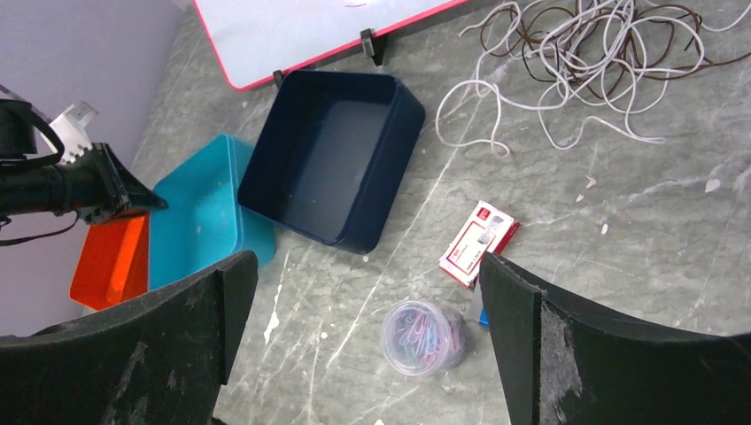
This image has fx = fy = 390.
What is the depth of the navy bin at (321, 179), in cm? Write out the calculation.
Physical size ≈ 20.3 cm
Edges: (301, 234), (362, 73)
Apparent size = √((362 − 301)² + (234 − 73)²) = 172 px
Depth = focal length × physical size ÷ apparent size = 390 × 20.3 ÷ 172 = 46.0 cm
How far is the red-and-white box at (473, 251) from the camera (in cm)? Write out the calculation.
Physical size ≈ 7.1 cm
Edges: (455, 278), (500, 212)
Apparent size = √((500 − 455)² + (278 − 212)²) = 80 px
Depth = focal length × physical size ÷ apparent size = 390 × 7.1 ÷ 80 = 34.6 cm
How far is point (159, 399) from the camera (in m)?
0.08
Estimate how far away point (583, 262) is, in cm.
30.5
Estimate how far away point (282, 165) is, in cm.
50.7
